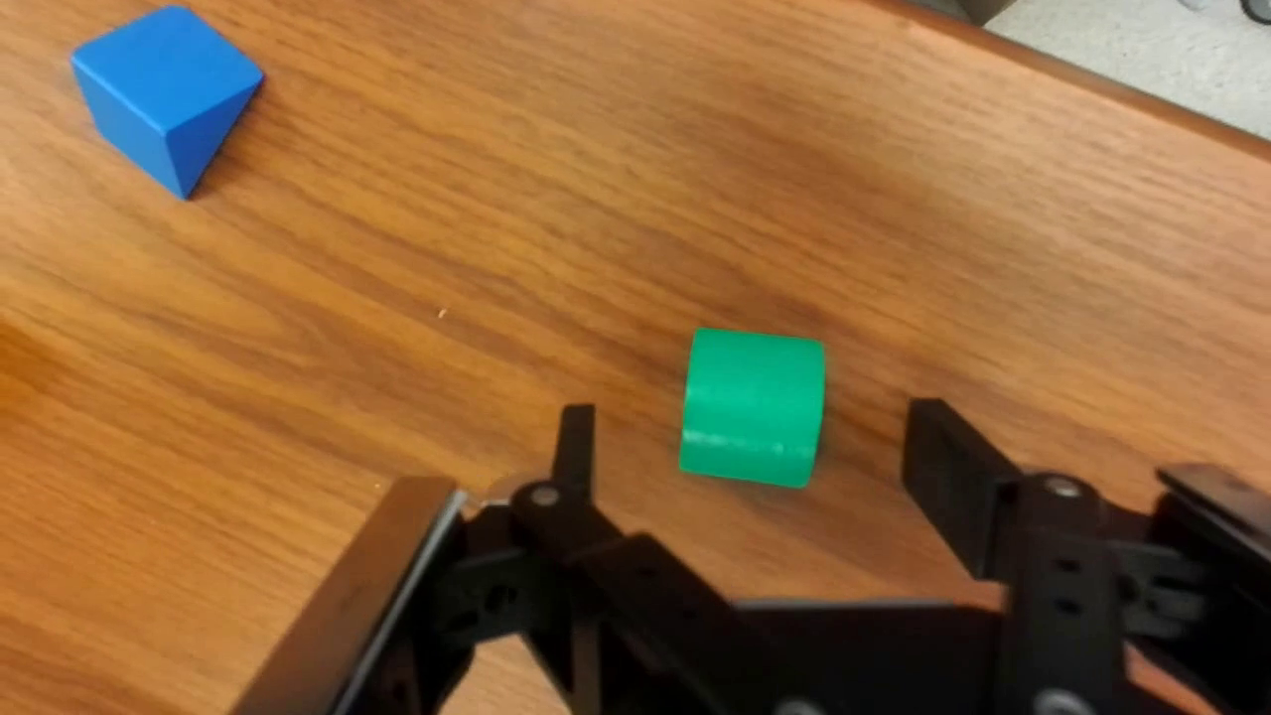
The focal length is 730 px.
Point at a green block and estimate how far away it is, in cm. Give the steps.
Position in the image: (757, 373)
Endpoints: (744, 480), (762, 335)
Size in the image = sqrt((762 - 744)^2 + (480 - 335)^2) = 146 px
Real size ≈ 3.4 cm
Depth = focal length * real size / size in the image = 730 * 3.4 / 146 = 17.0 cm
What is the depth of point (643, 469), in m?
0.187
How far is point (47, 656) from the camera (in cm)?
23.1
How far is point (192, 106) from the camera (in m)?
0.175
